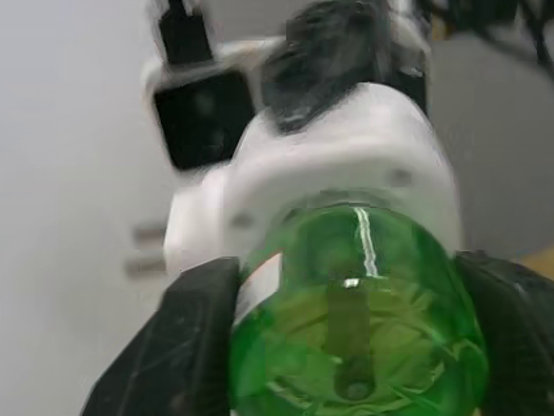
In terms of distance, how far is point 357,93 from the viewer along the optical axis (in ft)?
0.398

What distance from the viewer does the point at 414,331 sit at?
0.073 metres

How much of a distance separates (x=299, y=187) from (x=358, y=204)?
0.012 meters

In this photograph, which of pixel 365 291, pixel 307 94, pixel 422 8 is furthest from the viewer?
pixel 422 8

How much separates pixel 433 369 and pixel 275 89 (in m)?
0.072

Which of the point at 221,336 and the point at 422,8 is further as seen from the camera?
the point at 422,8

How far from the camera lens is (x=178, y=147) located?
8.81 inches

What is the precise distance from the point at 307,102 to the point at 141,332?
63 millimetres

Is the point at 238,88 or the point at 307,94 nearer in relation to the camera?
the point at 307,94

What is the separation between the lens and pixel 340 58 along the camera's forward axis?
0.132 m

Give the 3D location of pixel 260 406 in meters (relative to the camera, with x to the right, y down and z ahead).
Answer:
(-0.003, 0.031, 0.079)

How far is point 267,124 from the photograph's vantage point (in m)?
0.119

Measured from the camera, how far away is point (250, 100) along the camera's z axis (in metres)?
0.220

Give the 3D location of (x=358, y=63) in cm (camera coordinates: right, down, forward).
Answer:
(2.2, -3.9, 13.9)

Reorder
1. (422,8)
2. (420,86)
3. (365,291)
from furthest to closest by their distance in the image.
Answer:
1. (422,8)
2. (420,86)
3. (365,291)

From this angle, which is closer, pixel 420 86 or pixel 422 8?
pixel 420 86

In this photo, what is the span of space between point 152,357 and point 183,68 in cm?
16.6

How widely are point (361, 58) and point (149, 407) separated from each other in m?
0.110

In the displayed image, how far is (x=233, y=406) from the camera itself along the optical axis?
80 millimetres

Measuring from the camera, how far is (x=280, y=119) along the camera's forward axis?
113mm

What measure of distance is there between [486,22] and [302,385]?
28.4cm

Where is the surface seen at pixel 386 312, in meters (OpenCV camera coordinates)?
(0.015, 0.015, 0.072)

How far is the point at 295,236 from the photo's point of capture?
0.284 ft
